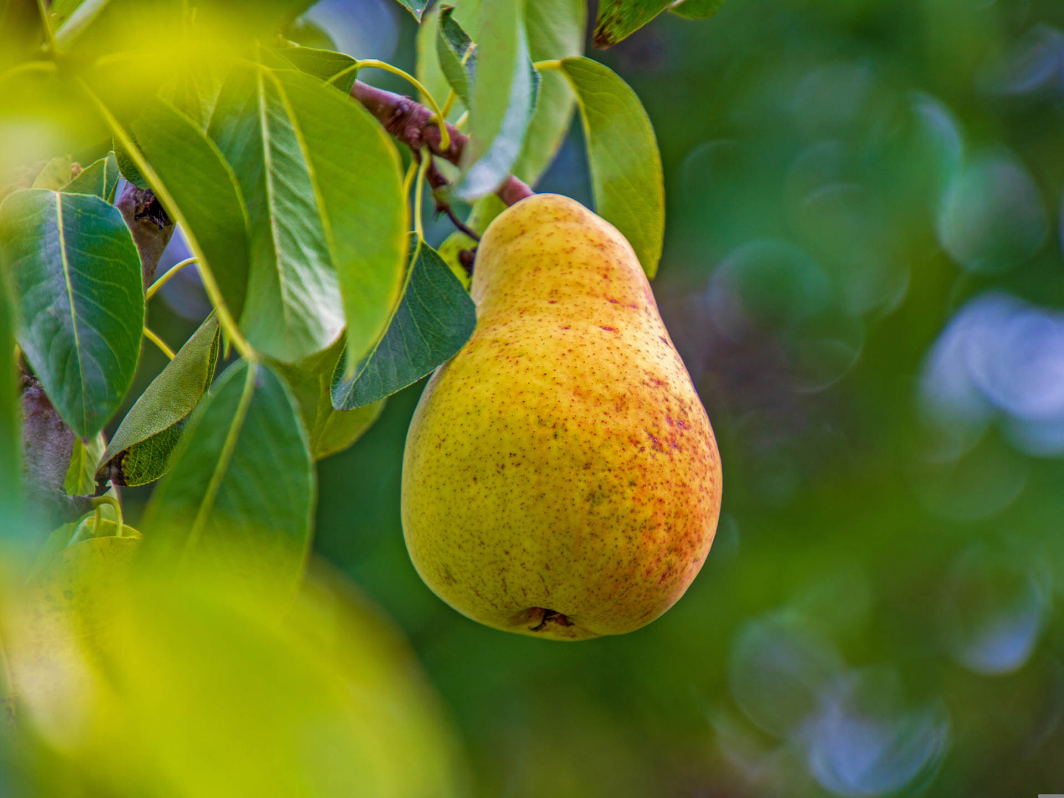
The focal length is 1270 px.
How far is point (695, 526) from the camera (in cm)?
31.9
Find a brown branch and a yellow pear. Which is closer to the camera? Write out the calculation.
Brown branch: pixel (424, 132), depth ≈ 36.4 cm
Yellow pear: pixel (562, 439), depth ≈ 29.9 cm
Depths: 29.9 < 36.4
Closer to the camera: yellow pear
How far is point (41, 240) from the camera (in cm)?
26.8
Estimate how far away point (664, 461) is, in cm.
30.9
